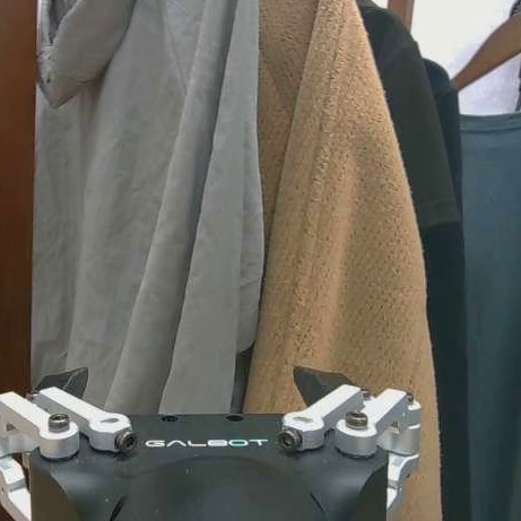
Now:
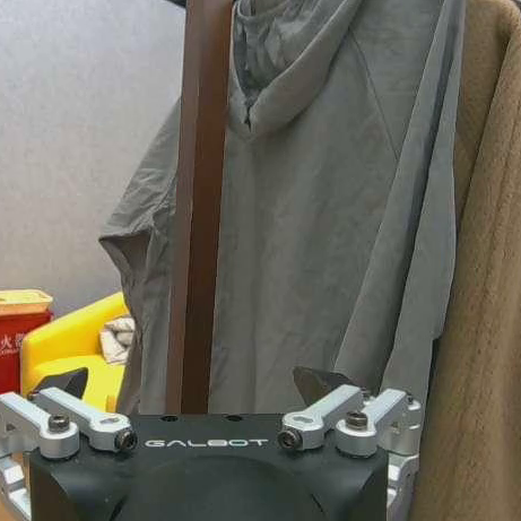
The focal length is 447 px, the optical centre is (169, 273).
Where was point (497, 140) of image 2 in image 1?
[306, 99]
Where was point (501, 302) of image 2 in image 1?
[315, 298]
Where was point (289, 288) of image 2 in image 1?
[91, 287]
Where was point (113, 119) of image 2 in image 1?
out of view
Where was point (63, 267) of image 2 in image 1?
out of view
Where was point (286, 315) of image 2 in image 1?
[88, 321]
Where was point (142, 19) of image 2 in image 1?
out of view
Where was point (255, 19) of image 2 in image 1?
out of view
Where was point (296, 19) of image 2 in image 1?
out of view
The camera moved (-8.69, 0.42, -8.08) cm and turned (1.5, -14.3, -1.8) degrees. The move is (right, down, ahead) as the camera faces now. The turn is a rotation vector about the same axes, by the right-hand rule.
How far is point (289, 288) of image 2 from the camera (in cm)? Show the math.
Match in image 1: (91, 287)
Lens distortion: small
Without the rotation = (91, 287) rotated by (-1.5, 14.3, 1.8) degrees = (203, 298)
Disparity in x = 203 - 289 = -86 px
Pixels from centre = 203 - 169 = 34 px
Depth = (focal length · move right - pixels from centre · move ahead) / disparity = (447 · (-8.69) - 34 · (-8.08)) / (-86) = (-3884.43 - (-274.72)) / (-86) = -3609.71 / (-86) = 42.0 cm
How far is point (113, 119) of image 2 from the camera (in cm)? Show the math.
Match in image 1: out of view, so can't triangulate
Estimated depth ≈ 222.0 cm
